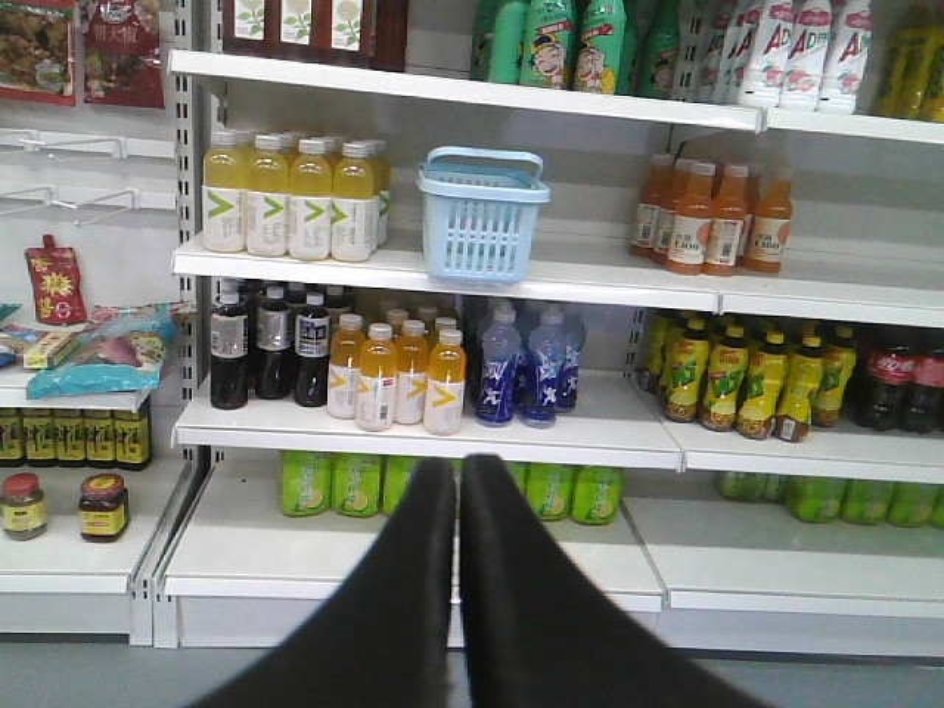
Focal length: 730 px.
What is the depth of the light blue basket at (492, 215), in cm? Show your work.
True size ≈ 16.0 cm
Edge pixels: (424, 210), (536, 219)
Apparent size = sqrt((536 - 424)^2 + (219 - 210)^2) = 112 px
Depth = focal length * true size / apparent size = 730 * 16.0 / 112 = 104.3 cm
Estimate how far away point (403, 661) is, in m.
0.063
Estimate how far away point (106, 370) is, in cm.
118.0
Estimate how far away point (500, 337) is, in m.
1.186
